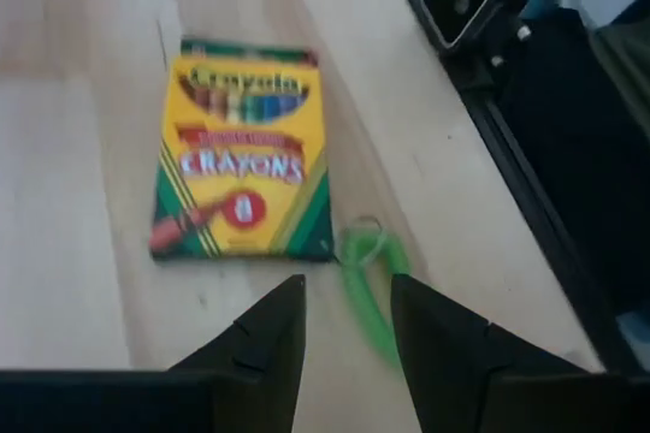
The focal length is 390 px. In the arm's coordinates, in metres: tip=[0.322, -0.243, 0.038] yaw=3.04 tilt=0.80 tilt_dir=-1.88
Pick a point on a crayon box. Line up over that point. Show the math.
Crayon box: pixel (242, 187)
Spot straight below the gripper: (316, 319)
Gap right in the image ≈ -0.033 m
Gap up in the image ≈ 0.049 m
Image right, in the arm's axes = (cos(yaw), sin(yaw)) = (cos(3.04), sin(3.04)) = (-0.995, 0.101)
Image up, in the arm's axes = (-sin(yaw), cos(yaw)) = (-0.101, -0.995)
Move = gap right × image right + gap up × image up = -0.033 × (-0.995, 0.101) + 0.049 × (-0.101, -0.995) = (0.028, -0.052) m
Goal = tip + move = (0.322, -0.243) + (0.028, -0.052) = (0.350, -0.295) m
Distance to move = √(0.028² + (-0.052)²) = 0.059 m
Lined up to begin with (within 0.02 m)? 0.059 ≥ 0.02, so no
